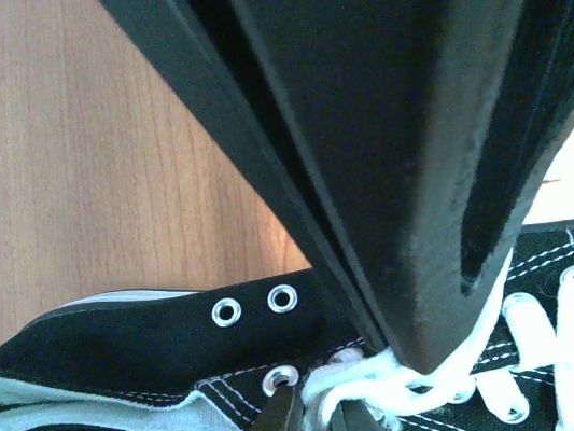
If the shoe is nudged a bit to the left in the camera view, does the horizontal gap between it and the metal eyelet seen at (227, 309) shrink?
No.
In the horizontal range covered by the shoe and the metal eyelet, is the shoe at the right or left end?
Left.
